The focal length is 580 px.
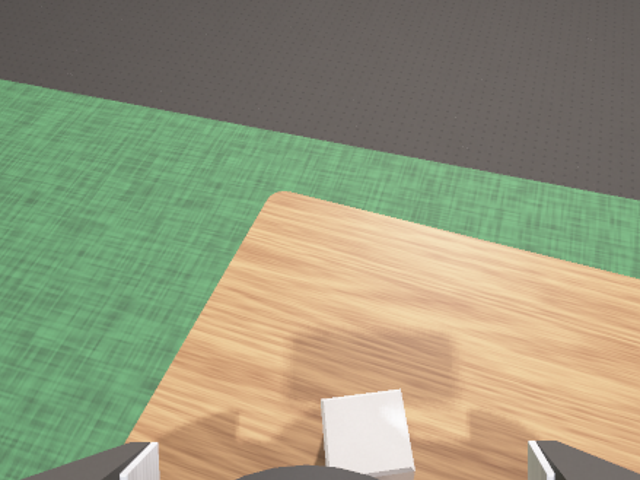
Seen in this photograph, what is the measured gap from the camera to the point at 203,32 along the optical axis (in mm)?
1648

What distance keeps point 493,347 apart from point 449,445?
57mm

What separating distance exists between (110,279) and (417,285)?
0.172 m

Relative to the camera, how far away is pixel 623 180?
1217mm

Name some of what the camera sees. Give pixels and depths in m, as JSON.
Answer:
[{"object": "block", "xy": [369, 436], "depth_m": 0.237}]

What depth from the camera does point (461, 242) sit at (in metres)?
0.337

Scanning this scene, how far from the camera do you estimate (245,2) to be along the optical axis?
1.736 metres

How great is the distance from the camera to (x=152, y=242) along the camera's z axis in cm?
35.4

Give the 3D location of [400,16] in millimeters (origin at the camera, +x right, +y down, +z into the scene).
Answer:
(230, -634, 1650)

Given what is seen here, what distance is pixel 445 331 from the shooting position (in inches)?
11.90

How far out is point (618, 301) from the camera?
12.02 inches

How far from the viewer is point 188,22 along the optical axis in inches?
66.28

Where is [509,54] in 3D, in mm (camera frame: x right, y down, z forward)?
(504, -492, 1515)
